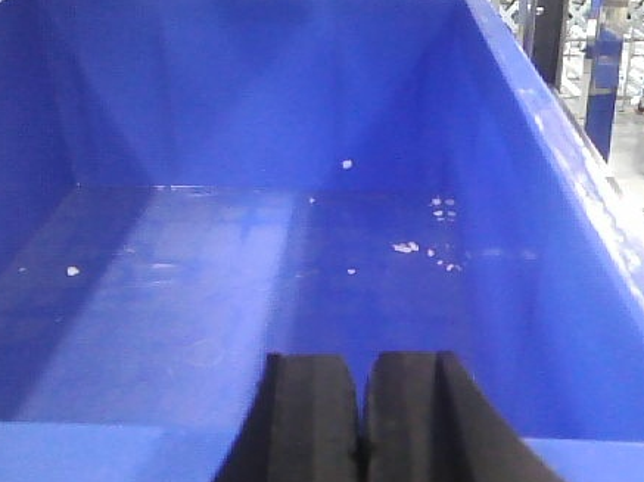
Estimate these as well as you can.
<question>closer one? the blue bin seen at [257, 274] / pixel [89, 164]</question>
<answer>The nearer one is the blue bin seen at [257, 274].</answer>
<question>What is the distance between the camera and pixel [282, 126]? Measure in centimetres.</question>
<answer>59.0 centimetres.</answer>
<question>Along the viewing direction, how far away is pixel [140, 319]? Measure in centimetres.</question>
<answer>It's roughly 46.6 centimetres from the lens.</answer>
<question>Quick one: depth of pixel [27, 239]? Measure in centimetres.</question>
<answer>54.4 centimetres or so.</answer>
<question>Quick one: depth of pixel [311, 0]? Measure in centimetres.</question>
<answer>54.2 centimetres from the camera.</answer>
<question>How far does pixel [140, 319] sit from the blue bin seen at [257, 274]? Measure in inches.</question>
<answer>It comes to 3.3 inches.</answer>
